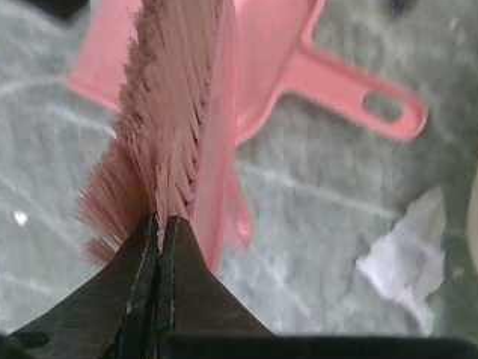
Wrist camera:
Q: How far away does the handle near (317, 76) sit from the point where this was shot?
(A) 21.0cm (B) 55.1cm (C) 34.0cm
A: (C)
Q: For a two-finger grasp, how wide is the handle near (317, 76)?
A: 2.7cm
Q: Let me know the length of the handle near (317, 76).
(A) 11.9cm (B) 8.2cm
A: (B)
